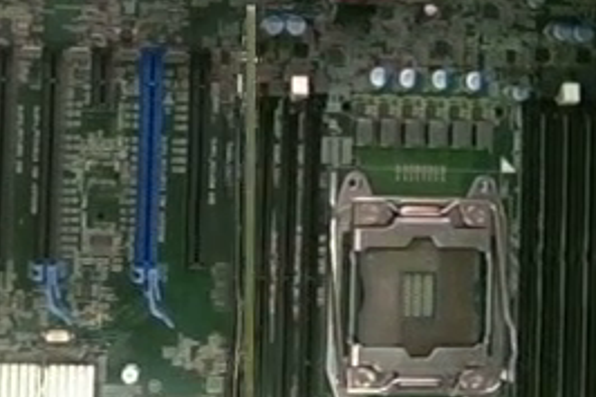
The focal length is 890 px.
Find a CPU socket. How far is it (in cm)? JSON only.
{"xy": [422, 328], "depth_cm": 37.3}
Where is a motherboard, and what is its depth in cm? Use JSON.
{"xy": [209, 149], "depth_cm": 37.3}
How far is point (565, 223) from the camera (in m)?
0.378
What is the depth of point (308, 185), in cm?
37.3
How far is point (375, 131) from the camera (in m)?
0.376
